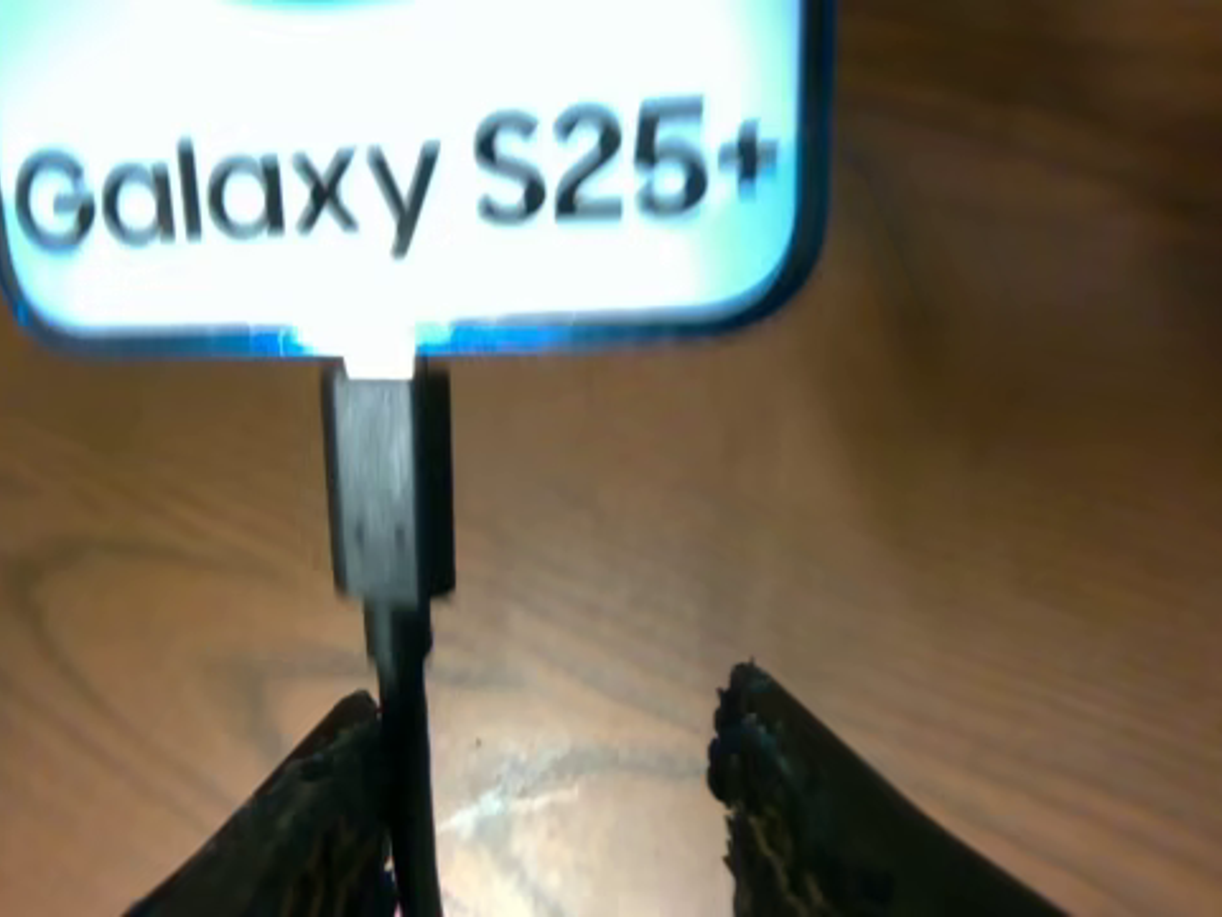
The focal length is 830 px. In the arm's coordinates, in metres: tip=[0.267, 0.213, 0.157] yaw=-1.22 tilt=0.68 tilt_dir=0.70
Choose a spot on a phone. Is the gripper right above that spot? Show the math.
Phone: pixel (360, 177)
Going straight down, the gripper lands at: (675, 678)
Offset right in the image ≈ -0.003 m
Offset up in the image ≈ 0.051 m
Image right, in the arm's axes = (cos(yaw), sin(yaw)) = (cos(-1.22), sin(-1.22)) = (0.344, -0.939)
Image up, in the arm's axes = (-sin(yaw), cos(yaw)) = (0.939, 0.344)
Move = offset right × image right + offset up × image up = -0.003 × (0.344, -0.939) + 0.051 × (0.939, 0.344) = (0.047, 0.020) m
Target = tip + move = (0.267, 0.213) + (0.047, 0.020) = (0.314, 0.233) m
Distance to move = √(0.047² + 0.020²) = 0.051 m
Lined up (within 0.02 m)? 0.051 ≥ 0.02, so no
